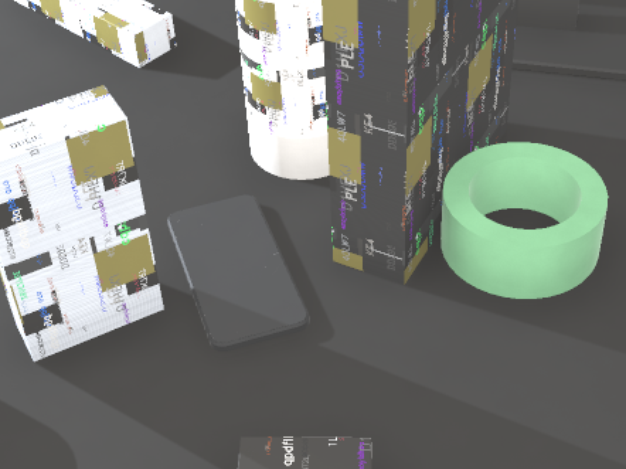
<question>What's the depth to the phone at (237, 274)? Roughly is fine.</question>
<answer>79 centimetres</answer>
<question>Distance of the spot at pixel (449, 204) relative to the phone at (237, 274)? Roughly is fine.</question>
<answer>15 centimetres</answer>
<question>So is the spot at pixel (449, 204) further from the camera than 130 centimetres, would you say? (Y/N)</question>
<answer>N</answer>
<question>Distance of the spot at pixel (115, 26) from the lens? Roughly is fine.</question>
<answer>99 centimetres</answer>
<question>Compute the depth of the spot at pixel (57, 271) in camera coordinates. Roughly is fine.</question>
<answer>71 centimetres</answer>
